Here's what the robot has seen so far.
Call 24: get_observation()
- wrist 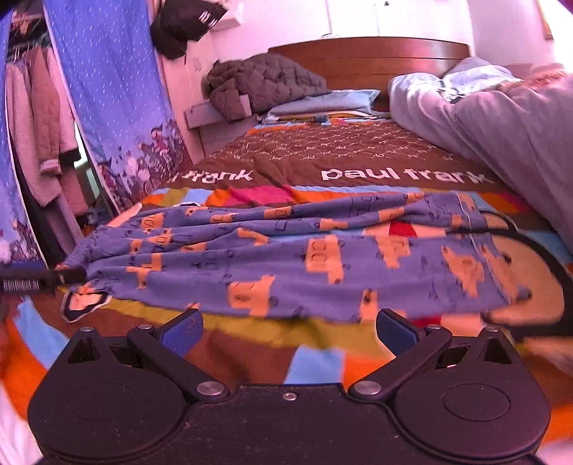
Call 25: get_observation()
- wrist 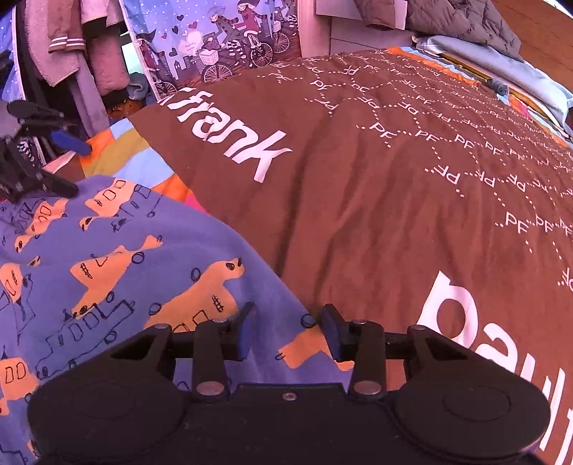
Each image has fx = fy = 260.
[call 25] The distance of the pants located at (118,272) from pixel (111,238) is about 4 centimetres.
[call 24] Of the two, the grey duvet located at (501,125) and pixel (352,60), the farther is pixel (352,60).
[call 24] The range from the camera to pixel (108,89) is 79 centimetres.
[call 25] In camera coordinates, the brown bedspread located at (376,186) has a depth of 24 centimetres.
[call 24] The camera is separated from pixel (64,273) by 31 centimetres.
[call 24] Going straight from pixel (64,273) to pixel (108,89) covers 96 centimetres.
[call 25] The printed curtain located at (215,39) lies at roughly 62 centimetres from the camera.
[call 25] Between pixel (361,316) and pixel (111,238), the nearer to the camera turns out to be pixel (361,316).
